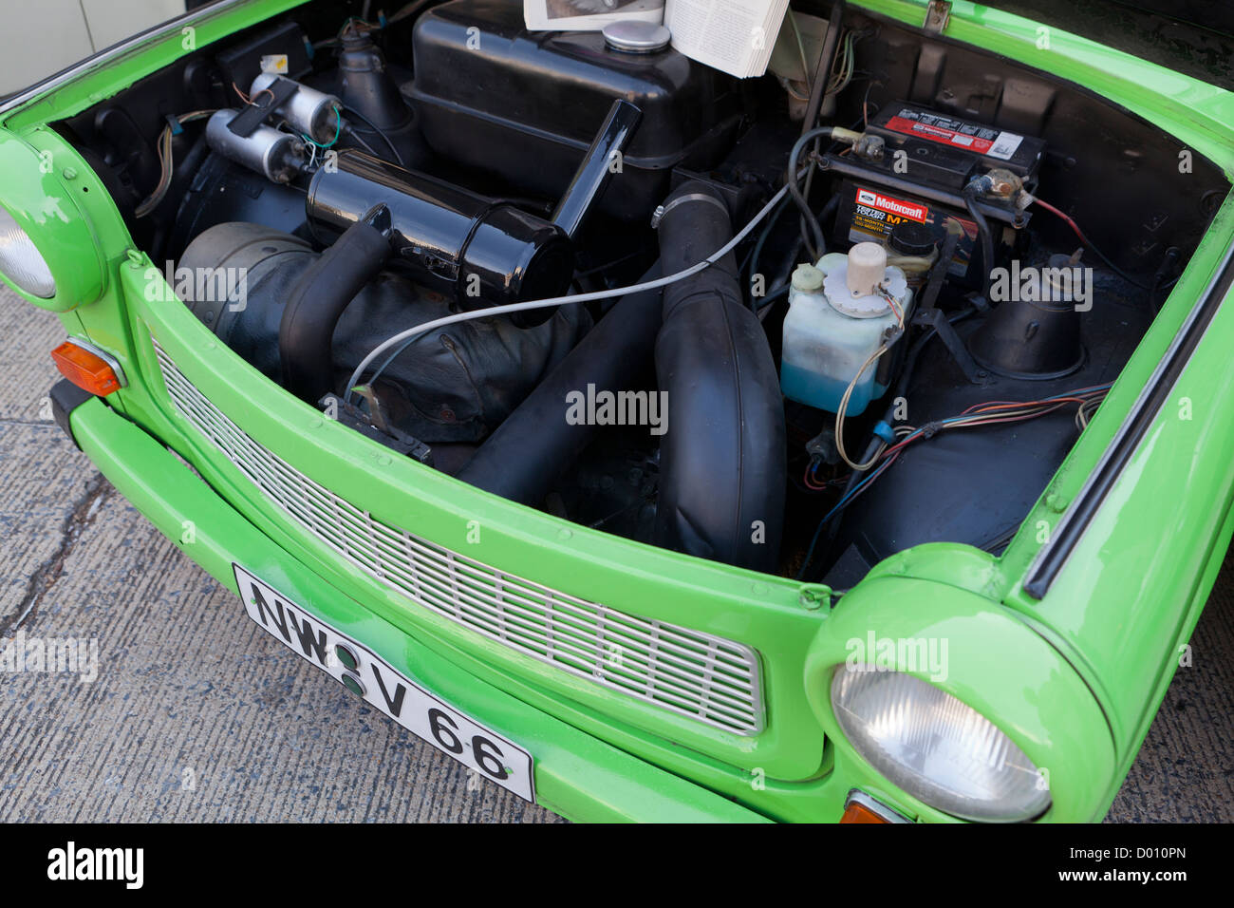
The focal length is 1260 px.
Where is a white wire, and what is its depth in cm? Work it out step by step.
Position in the image: (564, 300)
Edges: (349, 378), (786, 193)
Span in pixels = √((786 - 349)² + (378 - 193)²) = 475 px
True span ≈ 51.7 cm
Distance from the camera = focal length × true span / span in pixels = 1260 × 51.7 / 475 = 137.1 cm
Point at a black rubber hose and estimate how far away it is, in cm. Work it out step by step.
Position in the image: (715, 402)
Edges: (692, 183), (737, 565)
Span in pixels = √((737 - 692)² + (565 - 183)²) = 385 px
True span ≈ 36.9 cm
Distance from the camera = focal length × true span / span in pixels = 1260 × 36.9 / 385 = 120.8 cm
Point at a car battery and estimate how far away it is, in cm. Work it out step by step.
Position in the image: (936, 177)
Edges: (839, 204), (1039, 162)
Span in pixels = √((1039 - 839)² + (204 - 162)²) = 204 px
True span ≈ 23.4 cm
Distance from the camera = focal length × true span / span in pixels = 1260 × 23.4 / 204 = 144.5 cm
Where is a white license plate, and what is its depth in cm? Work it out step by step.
Position in the image: (387, 689)
Edges: (233, 565), (533, 787)
Span in pixels = √((533 - 233)² + (787 - 565)²) = 373 px
True span ≈ 37.8 cm
Distance from the camera = focal length × true span / span in pixels = 1260 × 37.8 / 373 = 127.7 cm
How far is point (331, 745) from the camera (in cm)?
150.7
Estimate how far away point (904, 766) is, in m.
0.982
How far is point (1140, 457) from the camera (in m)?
1.028
